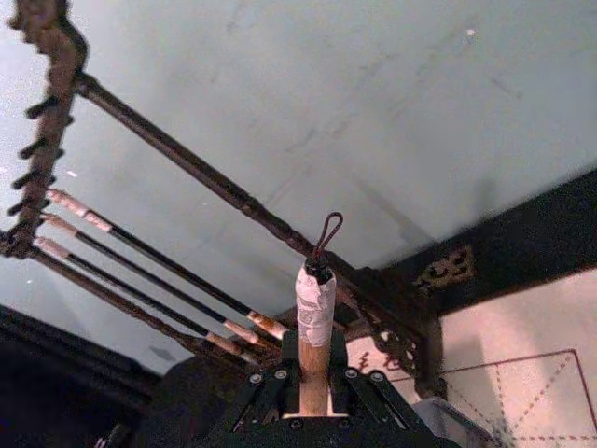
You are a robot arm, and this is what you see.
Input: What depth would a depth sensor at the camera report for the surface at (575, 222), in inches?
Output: Approximately 11.1 inches
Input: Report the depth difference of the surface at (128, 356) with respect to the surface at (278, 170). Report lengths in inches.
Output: Approximately 23.5 inches
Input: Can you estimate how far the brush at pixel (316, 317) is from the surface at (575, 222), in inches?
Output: Approximately 10.0 inches
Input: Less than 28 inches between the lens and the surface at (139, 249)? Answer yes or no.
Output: Yes
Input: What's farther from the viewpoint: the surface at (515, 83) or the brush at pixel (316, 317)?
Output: The surface at (515, 83)
